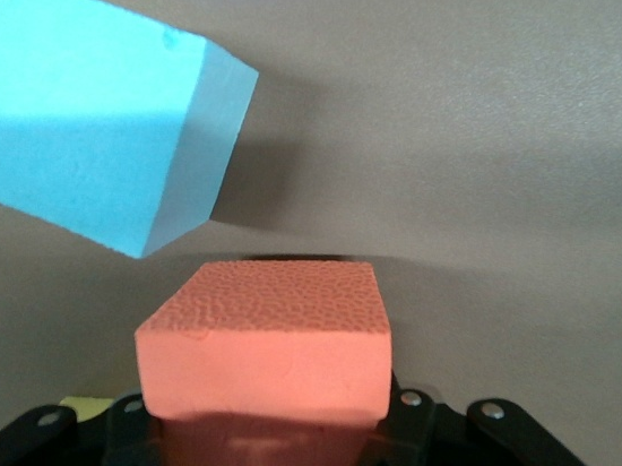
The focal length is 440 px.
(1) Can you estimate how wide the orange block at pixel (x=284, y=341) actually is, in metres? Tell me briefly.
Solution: Probably around 0.058 m.
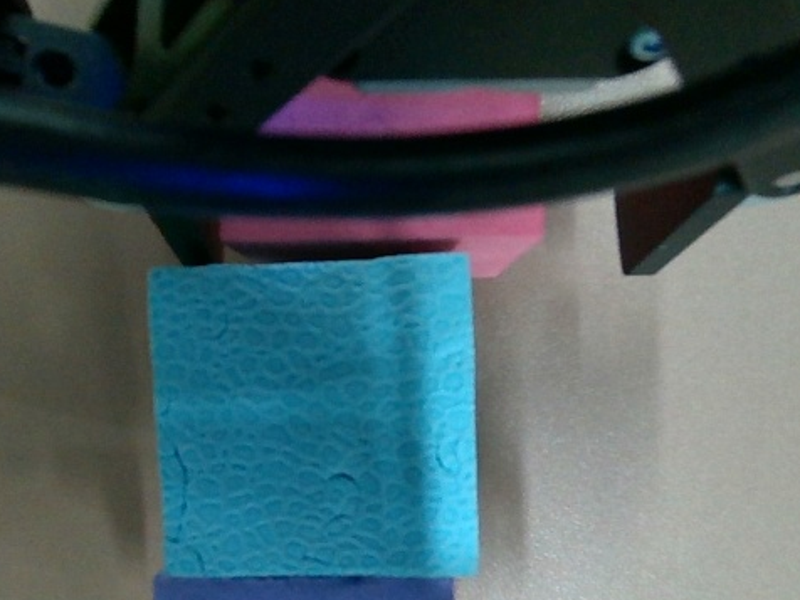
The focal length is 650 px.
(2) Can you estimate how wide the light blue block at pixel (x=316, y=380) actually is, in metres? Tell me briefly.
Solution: Probably around 0.057 m.
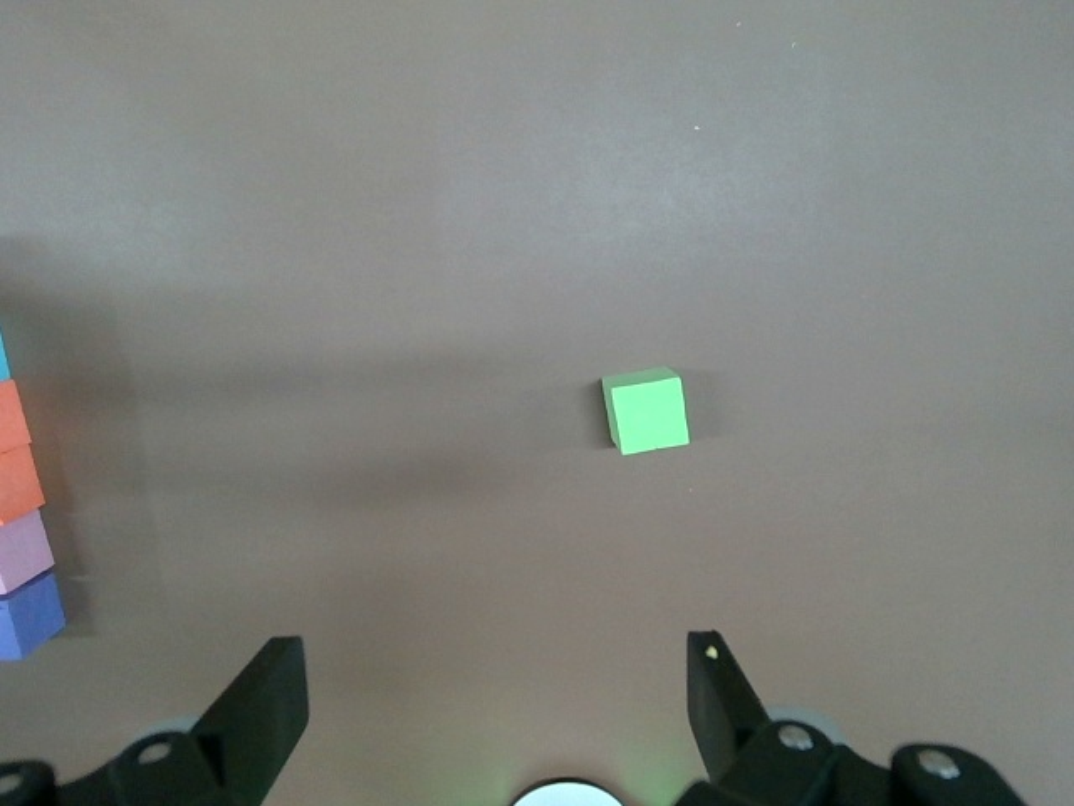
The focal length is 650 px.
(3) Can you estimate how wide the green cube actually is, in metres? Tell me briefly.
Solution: Probably around 0.065 m.
